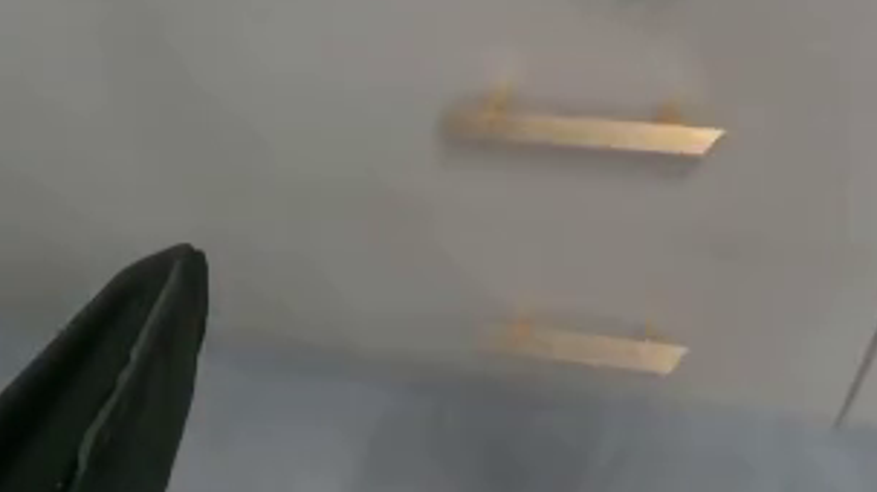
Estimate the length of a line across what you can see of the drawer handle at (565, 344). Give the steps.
Actual size ~ 15.6 cm
Endpoints: (487, 334), (682, 359)
Apparent size = sqrt((682 - 487)**2 + (359 - 334)**2) = 197 px
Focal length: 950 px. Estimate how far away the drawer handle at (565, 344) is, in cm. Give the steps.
Distance from the camera = focal length * actual size / apparent size = 950 * 15.6 / 197 = 75.2 cm
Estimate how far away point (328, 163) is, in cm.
60.8
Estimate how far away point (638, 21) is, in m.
0.465
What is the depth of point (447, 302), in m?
0.730
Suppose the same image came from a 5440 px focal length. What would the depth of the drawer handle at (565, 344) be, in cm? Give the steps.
Distance from the camera = focal length * actual size / apparent size = 5440 * 15.6 / 197 = 430.8 cm
